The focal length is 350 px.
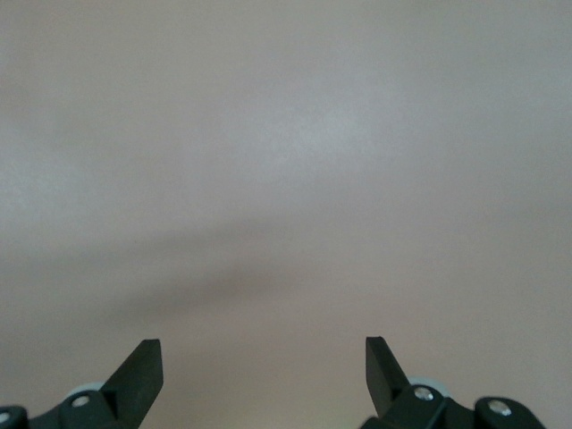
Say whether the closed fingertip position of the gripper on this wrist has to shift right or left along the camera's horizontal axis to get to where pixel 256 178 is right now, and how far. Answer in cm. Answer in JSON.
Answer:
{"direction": "left", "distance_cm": 4.6}

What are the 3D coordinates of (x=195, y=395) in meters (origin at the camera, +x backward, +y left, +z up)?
(-0.649, 0.176, -0.340)

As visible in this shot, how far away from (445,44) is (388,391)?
655mm

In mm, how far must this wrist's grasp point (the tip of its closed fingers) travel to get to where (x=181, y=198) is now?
487

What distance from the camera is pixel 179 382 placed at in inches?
25.40

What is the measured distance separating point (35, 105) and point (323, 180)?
1.658ft

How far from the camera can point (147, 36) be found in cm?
57.5

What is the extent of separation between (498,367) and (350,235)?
40.8 cm

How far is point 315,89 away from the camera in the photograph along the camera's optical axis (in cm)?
60.1

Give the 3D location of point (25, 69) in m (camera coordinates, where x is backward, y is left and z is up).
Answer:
(-0.570, 0.437, 0.244)

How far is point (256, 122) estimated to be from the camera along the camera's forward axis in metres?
0.602

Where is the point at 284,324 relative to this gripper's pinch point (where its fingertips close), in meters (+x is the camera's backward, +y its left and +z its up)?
(-0.482, -0.004, -0.144)

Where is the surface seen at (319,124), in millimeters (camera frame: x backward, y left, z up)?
(-609, -55, 161)

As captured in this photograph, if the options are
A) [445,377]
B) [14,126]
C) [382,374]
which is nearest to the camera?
[382,374]

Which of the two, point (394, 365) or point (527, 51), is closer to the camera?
point (394, 365)

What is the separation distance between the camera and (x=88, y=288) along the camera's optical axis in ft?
2.013

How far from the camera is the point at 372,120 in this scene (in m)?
0.613

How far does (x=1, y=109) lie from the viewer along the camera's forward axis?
57.5 centimetres

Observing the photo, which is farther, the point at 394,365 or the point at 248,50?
the point at 248,50

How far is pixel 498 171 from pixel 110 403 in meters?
0.703

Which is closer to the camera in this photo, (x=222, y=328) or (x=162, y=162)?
(x=162, y=162)

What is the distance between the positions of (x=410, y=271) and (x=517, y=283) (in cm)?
21.5

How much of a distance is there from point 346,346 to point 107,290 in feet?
1.482

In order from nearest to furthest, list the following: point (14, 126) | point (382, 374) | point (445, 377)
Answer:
point (382, 374)
point (14, 126)
point (445, 377)

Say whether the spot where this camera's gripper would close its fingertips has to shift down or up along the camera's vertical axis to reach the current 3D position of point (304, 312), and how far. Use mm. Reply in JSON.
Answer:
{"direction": "down", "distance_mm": 120}

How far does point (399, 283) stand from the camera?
0.651 meters

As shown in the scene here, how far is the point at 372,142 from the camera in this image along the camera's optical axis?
2.026ft
